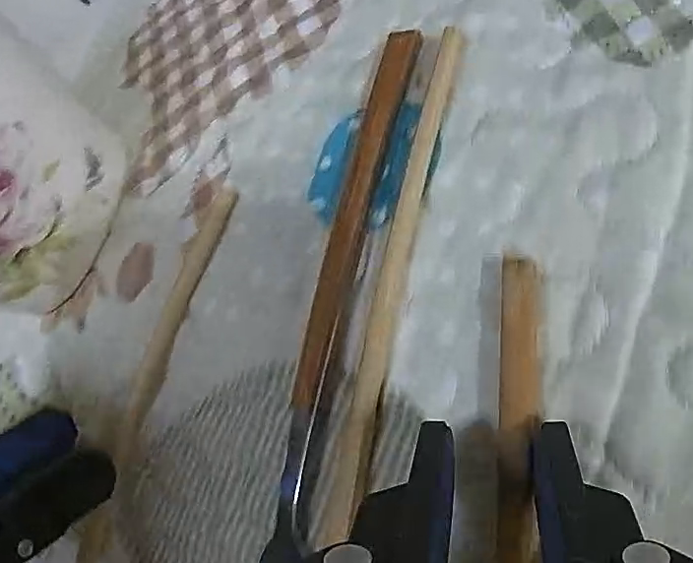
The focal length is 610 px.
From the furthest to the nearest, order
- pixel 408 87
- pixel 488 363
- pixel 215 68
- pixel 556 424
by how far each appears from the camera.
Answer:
pixel 215 68
pixel 408 87
pixel 488 363
pixel 556 424

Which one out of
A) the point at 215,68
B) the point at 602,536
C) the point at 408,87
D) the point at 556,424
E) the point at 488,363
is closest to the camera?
the point at 602,536

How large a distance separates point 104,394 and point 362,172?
0.120m

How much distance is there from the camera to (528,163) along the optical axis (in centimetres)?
14.5

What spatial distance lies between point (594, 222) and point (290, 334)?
0.277ft

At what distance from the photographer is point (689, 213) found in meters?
0.120

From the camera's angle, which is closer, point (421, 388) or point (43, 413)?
point (421, 388)

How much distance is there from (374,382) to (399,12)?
120 millimetres

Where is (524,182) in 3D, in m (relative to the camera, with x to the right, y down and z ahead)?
(0.043, -0.025, 0.144)

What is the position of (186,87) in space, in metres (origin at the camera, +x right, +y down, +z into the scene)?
(-0.068, -0.078, 0.235)

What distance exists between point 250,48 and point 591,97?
13.4cm

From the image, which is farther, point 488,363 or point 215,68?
point 215,68

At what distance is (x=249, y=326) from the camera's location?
174 millimetres

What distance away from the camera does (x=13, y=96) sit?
0.598 ft

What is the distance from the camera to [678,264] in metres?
0.118

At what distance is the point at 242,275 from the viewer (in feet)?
0.598

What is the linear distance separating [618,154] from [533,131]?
0.024m

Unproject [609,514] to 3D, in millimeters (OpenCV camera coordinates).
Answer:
(39, 36, 82)

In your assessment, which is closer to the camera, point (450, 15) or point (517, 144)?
point (517, 144)

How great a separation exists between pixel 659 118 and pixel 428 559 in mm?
114

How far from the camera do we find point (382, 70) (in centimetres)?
17.3

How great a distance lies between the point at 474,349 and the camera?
0.137m

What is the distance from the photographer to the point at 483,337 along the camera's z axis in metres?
0.137
